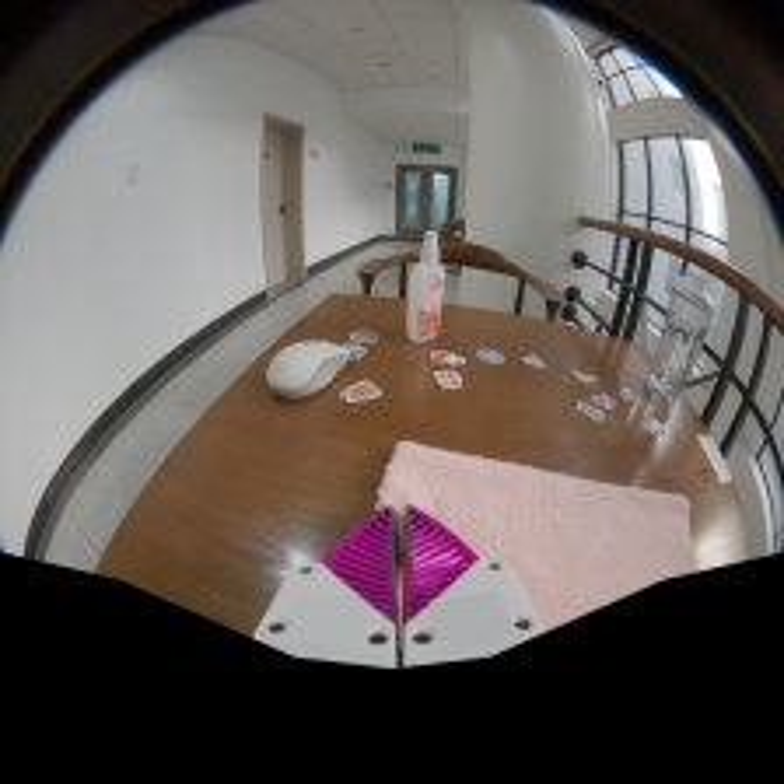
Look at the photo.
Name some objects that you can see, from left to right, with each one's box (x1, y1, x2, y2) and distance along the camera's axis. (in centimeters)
- white computer mouse: [266, 340, 350, 399]; 30.1 cm
- small colorful sticker: [340, 382, 382, 402]; 32.6 cm
- small colorful sticker: [346, 343, 368, 360]; 39.9 cm
- wooden chair: [357, 242, 564, 322]; 101.9 cm
- pink cloth: [378, 441, 696, 626]; 16.2 cm
- clear plastic bottle: [406, 231, 444, 343]; 36.9 cm
- small colorful sticker: [434, 371, 462, 388]; 34.8 cm
- small colorful sticker: [592, 392, 616, 410]; 32.5 cm

